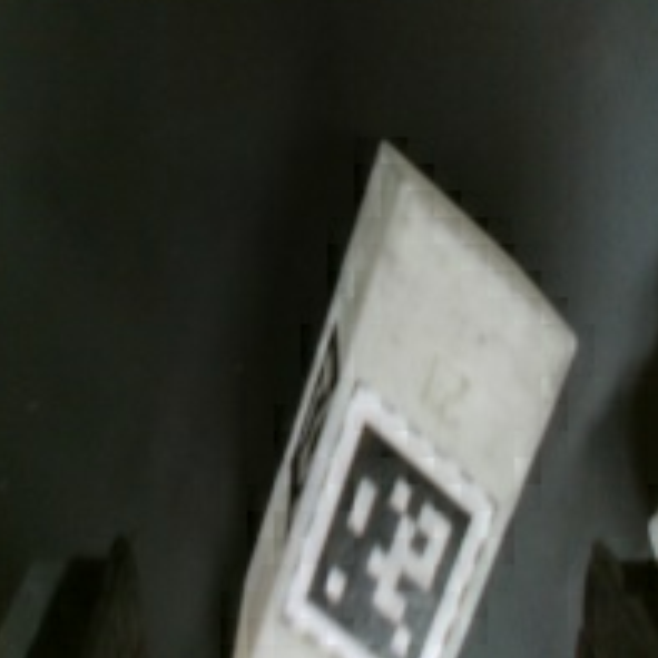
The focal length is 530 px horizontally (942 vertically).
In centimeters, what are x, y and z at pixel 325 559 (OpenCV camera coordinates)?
(-0.1, 2.1, 8.6)

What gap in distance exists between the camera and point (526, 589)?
4.79 inches

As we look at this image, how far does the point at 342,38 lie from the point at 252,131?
0.021 meters

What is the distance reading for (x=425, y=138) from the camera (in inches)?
4.17

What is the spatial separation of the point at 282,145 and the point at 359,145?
1.5 cm

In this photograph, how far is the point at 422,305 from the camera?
80 millimetres

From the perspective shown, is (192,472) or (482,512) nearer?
(482,512)

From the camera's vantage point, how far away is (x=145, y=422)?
114mm

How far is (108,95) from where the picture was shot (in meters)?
0.104

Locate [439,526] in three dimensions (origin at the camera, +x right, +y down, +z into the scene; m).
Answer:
(0.018, 0.018, 0.086)

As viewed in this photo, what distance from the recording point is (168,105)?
4.11 inches

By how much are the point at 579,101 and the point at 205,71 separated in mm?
74

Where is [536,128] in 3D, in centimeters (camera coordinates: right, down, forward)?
(4.2, -2.3, 10.6)

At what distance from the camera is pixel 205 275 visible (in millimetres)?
110

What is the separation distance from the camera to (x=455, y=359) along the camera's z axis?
0.081 metres

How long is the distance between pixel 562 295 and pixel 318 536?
0.061m

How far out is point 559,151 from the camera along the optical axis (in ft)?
0.350

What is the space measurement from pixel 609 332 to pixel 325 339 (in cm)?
6.1

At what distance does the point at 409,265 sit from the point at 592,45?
5.4 centimetres

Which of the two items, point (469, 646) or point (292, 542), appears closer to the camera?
point (292, 542)
